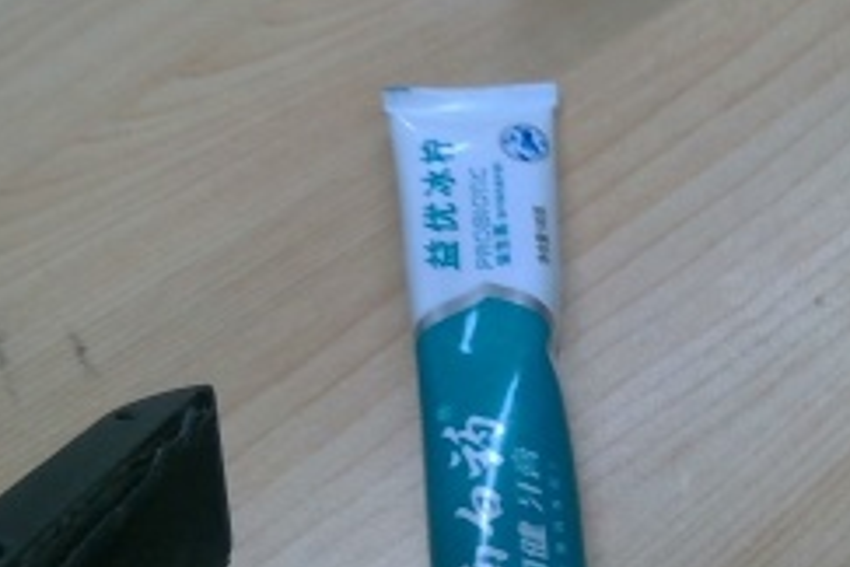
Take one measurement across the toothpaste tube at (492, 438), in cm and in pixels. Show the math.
Real size ~ 2.9 cm
Edge pixels: (423, 443), (563, 433)
Size in pixels = sqrt((563 - 423)**2 + (443 - 433)**2) = 140 px
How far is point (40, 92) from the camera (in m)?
0.236
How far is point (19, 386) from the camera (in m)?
0.204
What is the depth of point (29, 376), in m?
0.204
